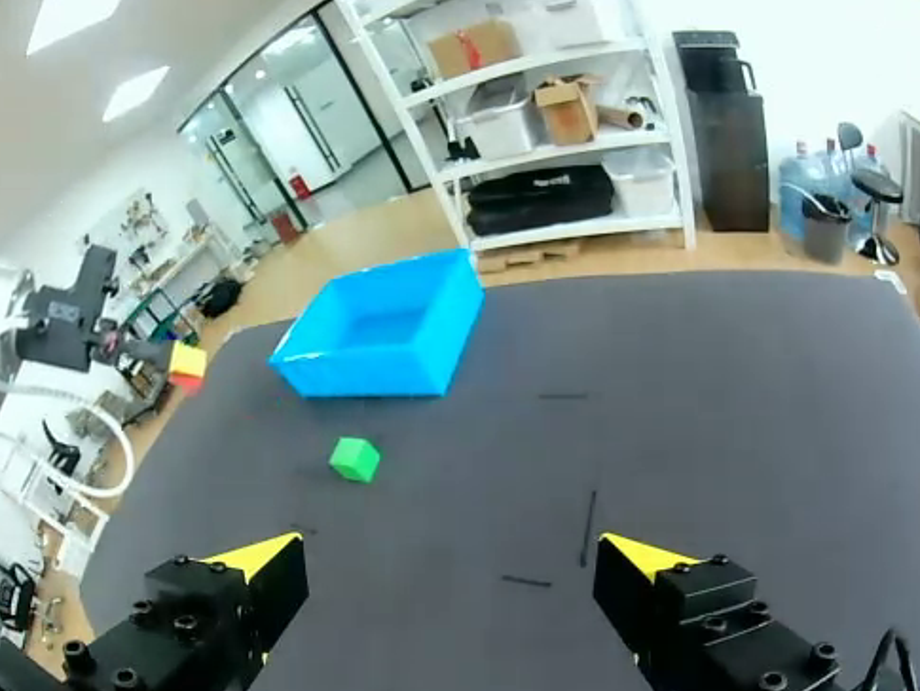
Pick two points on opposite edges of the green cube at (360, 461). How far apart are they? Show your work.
Physical size ≈ 4.6 cm
Edges: (334, 448), (377, 470)
Apparent size = √((377 - 334)² + (470 - 448)²) = 48 px
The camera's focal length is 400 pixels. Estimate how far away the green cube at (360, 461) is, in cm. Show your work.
Depth = focal length × physical size / apparent size = 400 × 4.6 / 48 = 38.3 cm
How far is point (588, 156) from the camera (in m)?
1.678
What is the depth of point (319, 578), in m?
0.315
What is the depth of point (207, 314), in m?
3.514
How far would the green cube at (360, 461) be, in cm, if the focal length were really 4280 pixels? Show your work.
Depth = focal length × physical size / apparent size = 4280 × 4.6 / 48 = 410.2 cm
